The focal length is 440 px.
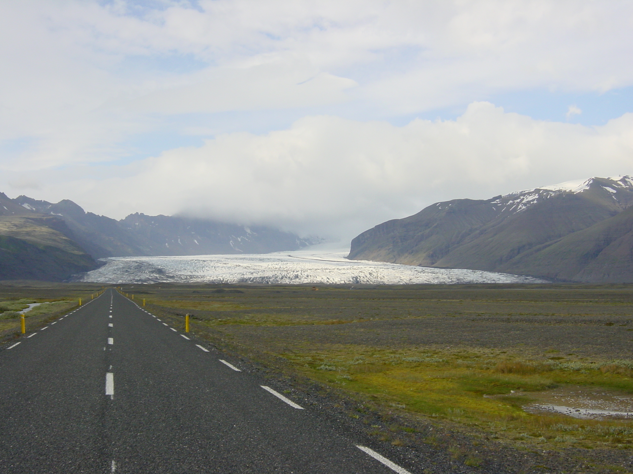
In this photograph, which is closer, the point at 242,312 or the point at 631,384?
the point at 631,384

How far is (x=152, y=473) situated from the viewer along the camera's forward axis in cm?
678

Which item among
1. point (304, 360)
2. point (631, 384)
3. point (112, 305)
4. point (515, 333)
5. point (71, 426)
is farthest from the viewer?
point (112, 305)

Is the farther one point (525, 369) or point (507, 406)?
point (525, 369)

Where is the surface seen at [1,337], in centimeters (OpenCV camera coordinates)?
(-1687, 539, 2370)

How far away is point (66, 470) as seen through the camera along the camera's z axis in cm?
680

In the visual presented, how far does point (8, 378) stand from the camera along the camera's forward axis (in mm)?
13398

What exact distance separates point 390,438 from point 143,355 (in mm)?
12421

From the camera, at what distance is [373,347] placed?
27578mm

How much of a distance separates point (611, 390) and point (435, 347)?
11725 millimetres

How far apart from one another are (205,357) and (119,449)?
10227mm

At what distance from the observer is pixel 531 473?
7.34 m

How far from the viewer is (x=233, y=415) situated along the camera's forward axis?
9.78 meters

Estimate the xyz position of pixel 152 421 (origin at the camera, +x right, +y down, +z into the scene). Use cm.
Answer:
(-343, 387, 928)

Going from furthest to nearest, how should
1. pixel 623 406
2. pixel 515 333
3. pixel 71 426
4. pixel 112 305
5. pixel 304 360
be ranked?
pixel 112 305 → pixel 515 333 → pixel 304 360 → pixel 623 406 → pixel 71 426

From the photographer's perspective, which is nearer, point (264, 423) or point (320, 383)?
point (264, 423)

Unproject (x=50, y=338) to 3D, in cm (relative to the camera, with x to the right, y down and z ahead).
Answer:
(-1383, 529, 2298)

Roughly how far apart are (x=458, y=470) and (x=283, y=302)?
71242 mm

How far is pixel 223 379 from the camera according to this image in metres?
13.7

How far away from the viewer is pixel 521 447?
29.6 ft

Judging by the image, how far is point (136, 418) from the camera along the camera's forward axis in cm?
945

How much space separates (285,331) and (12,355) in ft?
67.8

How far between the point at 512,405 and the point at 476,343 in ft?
48.4
